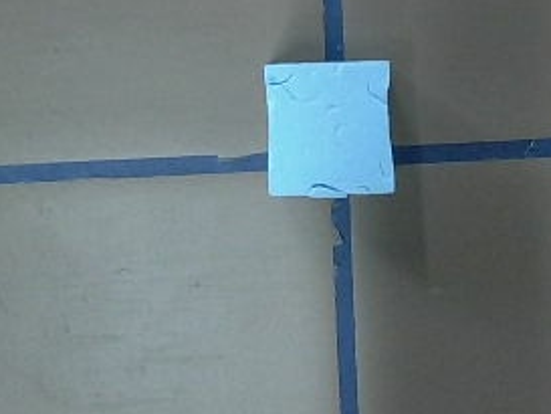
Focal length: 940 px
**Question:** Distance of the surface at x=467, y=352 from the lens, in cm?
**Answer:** Maybe 50.0 centimeters.

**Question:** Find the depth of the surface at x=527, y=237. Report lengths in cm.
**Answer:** About 48.8 centimeters from the camera.

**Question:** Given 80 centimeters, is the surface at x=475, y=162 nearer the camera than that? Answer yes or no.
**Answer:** Yes.

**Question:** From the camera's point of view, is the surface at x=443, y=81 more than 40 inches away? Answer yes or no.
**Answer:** No.

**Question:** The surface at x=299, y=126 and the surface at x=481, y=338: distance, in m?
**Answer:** Roughly 0.163 meters.

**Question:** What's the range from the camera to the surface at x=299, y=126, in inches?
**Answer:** It's 16.6 inches away.

